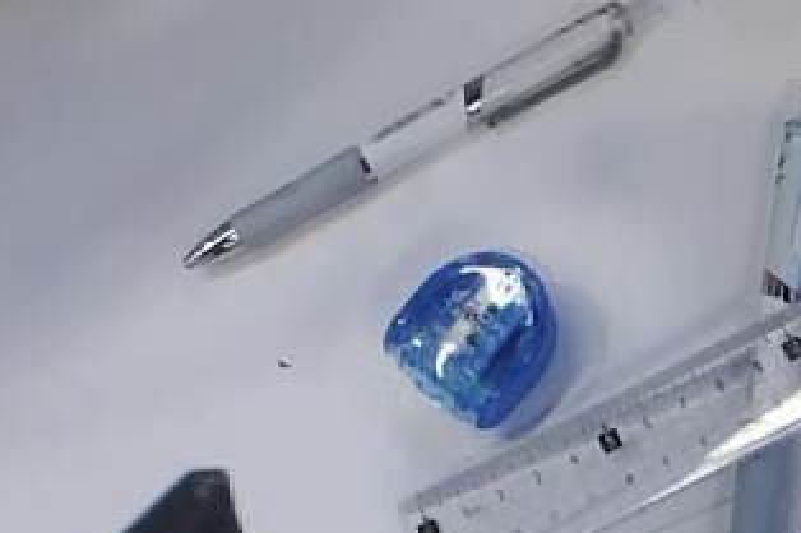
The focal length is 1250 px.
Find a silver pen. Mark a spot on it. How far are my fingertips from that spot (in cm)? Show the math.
Where the fingertips would meet: pixel (512, 499), depth ≈ 12.1 cm
Silver pen: pixel (580, 49), depth ≈ 34.7 cm
Ahead = object depth − fingertip depth = 34.7 − 12.1 = 22.6 cm
Right of the fingertips ≈ 1.7 cm
Down from the fingertips ≈ -7.7 cm
Straight-line distance = √(ahead² + right² + down²) = √(22.6² + 1.7² + (-7.7)²) = 23.9 cm
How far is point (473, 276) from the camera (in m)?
0.313
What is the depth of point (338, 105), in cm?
36.1
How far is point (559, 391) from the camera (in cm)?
31.6
